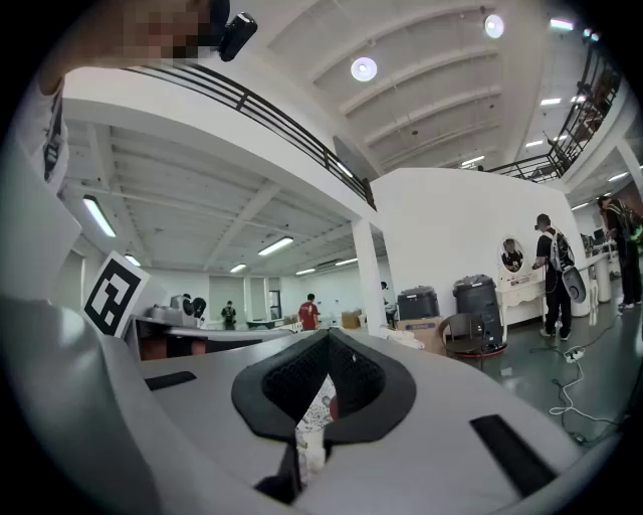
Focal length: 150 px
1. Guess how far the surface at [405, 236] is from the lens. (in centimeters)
Somewhere near 265 cm.
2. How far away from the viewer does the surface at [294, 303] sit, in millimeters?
It's 5555 mm away.
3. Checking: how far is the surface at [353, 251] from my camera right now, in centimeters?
499 cm.
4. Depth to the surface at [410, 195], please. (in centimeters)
265 cm, roughly.
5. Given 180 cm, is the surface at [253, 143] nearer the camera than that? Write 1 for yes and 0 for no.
1
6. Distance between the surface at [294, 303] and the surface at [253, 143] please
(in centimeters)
About 533 cm, straight-line.
